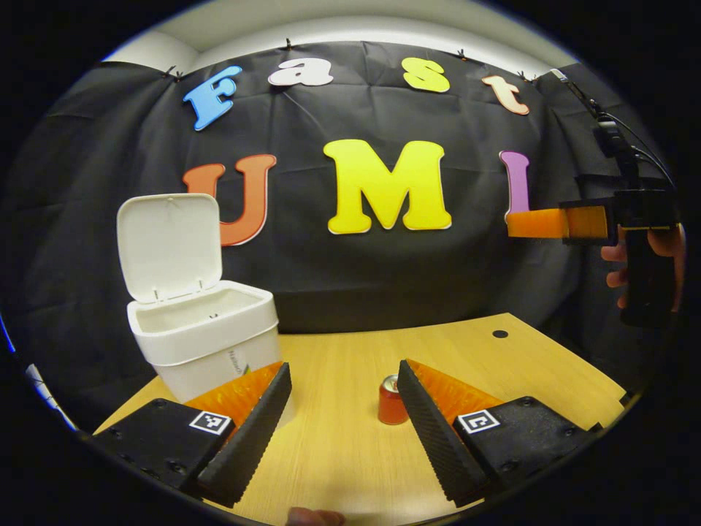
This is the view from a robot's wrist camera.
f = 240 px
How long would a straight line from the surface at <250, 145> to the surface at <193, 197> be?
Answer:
14.3 in
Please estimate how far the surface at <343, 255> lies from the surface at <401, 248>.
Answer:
6.1 in
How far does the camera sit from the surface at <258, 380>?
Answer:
4.3 in
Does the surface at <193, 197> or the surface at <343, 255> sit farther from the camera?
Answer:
the surface at <343, 255>
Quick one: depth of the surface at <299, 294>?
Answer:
24.6 in
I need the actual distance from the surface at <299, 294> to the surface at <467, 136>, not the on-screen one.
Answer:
29.6 in
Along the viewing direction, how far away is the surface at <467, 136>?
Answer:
22.2 in
